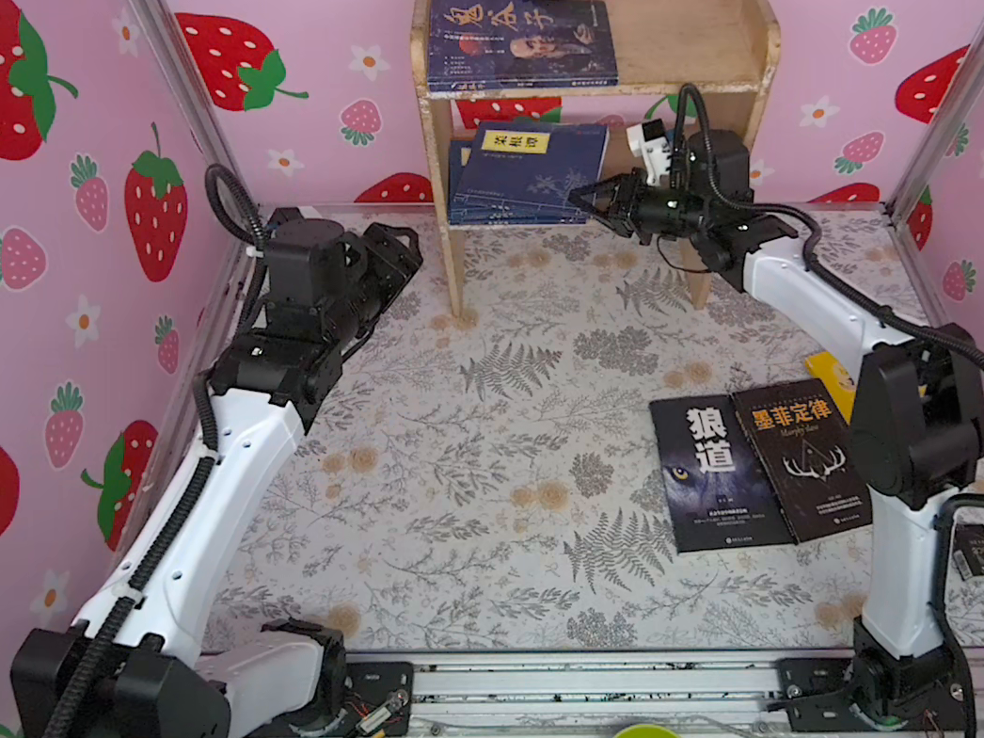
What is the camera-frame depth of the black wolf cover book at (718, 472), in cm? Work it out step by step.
Physical span ~ 20.5 cm
Edge pixels: (703, 395), (734, 548)
Span in pixels = sqrt((734 - 703)**2 + (548 - 395)**2) = 156 px
Focal length ~ 690 px
Depth = focal length * physical span / span in pixels = 690 * 20.5 / 156 = 90.7 cm
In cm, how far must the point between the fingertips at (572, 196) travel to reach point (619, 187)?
7.2
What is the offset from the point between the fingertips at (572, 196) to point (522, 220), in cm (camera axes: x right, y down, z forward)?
-6.5, 2.8, 3.9
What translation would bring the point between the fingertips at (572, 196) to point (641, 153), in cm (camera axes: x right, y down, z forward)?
8.3, -4.9, -3.3
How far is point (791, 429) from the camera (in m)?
0.947
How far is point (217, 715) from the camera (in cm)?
43.7
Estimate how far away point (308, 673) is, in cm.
63.3
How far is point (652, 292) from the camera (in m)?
1.125
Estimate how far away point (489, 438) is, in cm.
96.4
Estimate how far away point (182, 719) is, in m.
0.399
